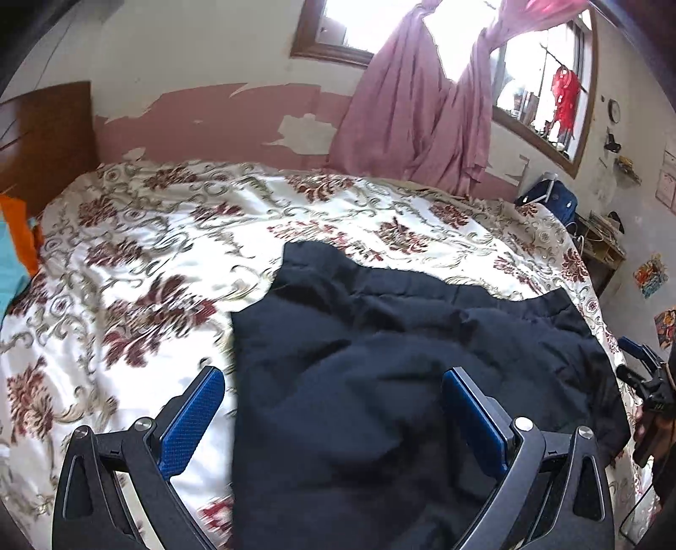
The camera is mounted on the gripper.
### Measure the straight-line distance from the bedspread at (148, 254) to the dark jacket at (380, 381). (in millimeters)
Approximately 461mm.

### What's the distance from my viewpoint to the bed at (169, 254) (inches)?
Approximately 14.1in.

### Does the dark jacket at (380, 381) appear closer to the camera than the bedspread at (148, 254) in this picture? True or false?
True.

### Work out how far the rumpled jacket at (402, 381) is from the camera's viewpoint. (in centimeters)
Approximately 16.2cm.

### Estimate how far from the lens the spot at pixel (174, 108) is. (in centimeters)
Approximately 66.5cm.

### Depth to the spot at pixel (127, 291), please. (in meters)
Approximately 0.305m.

